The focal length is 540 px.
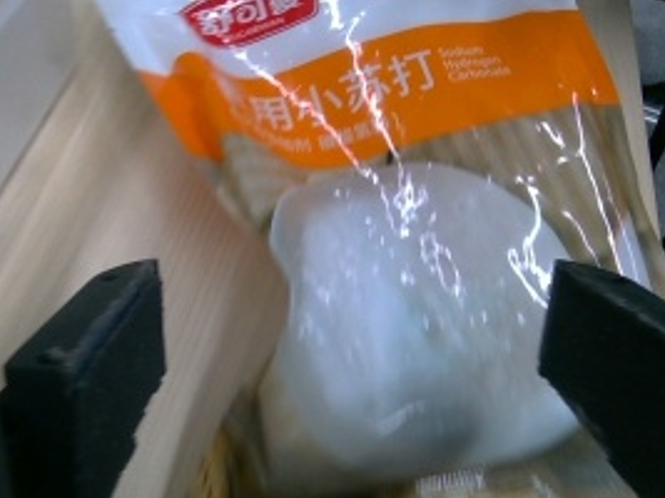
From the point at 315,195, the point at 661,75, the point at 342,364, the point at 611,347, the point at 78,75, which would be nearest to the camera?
the point at 611,347

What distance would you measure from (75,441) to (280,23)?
0.141 metres

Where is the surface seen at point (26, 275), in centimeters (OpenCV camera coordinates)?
(-8.4, 0.7, 14.4)

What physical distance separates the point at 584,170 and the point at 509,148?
0.071 ft

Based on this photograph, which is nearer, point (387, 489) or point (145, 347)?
point (145, 347)

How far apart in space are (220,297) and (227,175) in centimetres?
3.6

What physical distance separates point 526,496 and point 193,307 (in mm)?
99

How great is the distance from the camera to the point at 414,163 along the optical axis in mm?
148

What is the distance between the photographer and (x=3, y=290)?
5.51 inches

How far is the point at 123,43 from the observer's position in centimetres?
15.4

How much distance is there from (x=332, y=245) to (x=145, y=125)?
0.300ft

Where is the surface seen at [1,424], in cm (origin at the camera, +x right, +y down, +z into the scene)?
(-3.8, 2.0, 6.0)

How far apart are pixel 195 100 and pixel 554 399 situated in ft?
0.388

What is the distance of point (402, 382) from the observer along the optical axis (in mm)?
115

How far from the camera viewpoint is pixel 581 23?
0.176 m

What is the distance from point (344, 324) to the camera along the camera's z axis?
4.58 inches

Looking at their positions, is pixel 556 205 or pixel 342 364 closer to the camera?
pixel 342 364

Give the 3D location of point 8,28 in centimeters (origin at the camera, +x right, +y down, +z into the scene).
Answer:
(-7.6, -5.1, 12.3)

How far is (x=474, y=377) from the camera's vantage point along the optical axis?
0.397ft

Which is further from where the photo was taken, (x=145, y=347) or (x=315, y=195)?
(x=315, y=195)

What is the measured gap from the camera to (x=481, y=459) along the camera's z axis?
0.122 m

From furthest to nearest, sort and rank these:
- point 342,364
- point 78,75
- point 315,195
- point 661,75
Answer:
point 661,75
point 78,75
point 315,195
point 342,364

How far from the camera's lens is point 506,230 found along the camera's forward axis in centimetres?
14.2
